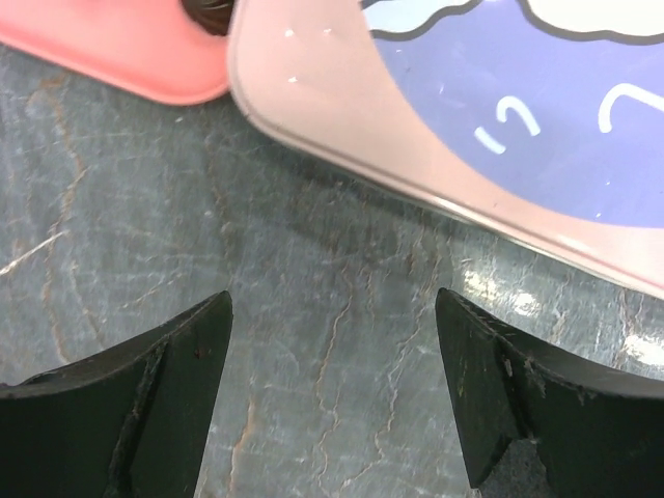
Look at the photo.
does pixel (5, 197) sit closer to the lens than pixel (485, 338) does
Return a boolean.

False

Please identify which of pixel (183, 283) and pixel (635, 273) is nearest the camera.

Pixel (635, 273).

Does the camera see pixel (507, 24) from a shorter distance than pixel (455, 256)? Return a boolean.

True

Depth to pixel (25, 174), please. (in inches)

7.0 inches.

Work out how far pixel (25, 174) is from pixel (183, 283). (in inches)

3.3 inches.

